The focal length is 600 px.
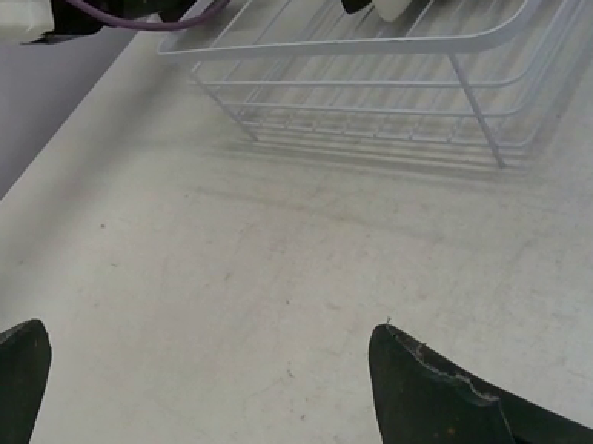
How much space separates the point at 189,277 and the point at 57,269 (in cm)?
19.0

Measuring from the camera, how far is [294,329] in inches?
16.18

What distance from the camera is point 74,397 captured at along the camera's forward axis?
0.47m

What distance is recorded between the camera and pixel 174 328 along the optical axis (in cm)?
46.6

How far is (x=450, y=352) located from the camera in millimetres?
350

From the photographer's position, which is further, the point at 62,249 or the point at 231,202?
the point at 62,249

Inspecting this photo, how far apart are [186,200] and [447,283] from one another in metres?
0.27

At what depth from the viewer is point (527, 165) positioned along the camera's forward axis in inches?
16.05

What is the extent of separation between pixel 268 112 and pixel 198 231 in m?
0.14

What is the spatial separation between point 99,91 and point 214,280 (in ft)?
1.50

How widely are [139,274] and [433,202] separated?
26.3cm

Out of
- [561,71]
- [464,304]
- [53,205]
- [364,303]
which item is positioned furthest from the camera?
[53,205]

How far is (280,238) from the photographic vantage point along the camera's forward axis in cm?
47.3

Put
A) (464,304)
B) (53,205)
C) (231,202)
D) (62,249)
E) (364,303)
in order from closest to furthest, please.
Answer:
(464,304), (364,303), (231,202), (62,249), (53,205)

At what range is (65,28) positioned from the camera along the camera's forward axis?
1.839 ft

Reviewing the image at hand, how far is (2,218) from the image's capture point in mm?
731

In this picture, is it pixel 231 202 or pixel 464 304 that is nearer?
pixel 464 304

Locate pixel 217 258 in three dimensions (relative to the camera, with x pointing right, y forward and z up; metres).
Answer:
(-0.066, 0.493, -0.031)

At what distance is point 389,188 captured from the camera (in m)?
0.45

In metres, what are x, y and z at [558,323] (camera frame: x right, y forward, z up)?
(0.139, 0.333, -0.055)

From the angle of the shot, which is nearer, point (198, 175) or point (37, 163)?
point (198, 175)

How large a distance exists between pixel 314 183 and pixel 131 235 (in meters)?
0.20

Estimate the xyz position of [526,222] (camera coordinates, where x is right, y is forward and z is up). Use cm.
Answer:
(13.8, 38.2, -0.1)
